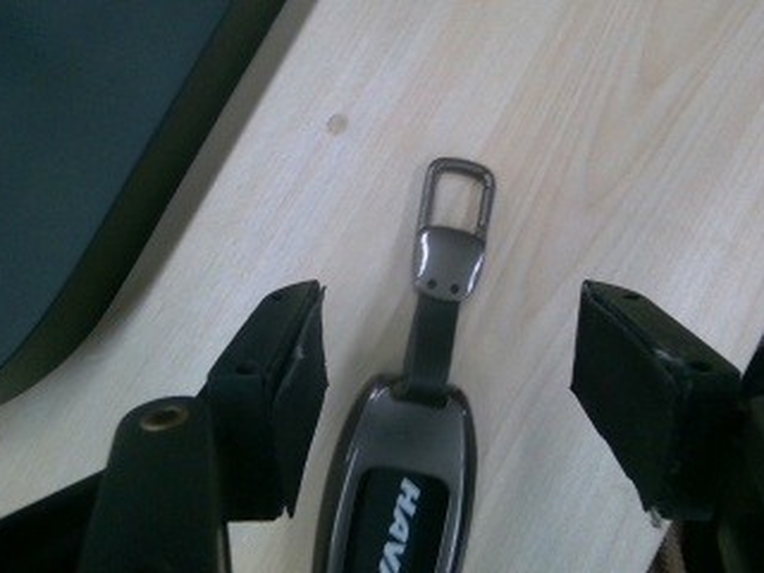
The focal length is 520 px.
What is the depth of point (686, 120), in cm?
16.7
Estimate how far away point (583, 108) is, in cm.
16.4
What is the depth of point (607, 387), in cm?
9.1
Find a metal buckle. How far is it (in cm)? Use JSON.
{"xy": [447, 247], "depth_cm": 14.9}
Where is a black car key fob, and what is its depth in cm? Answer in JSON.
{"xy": [395, 514], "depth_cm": 14.0}
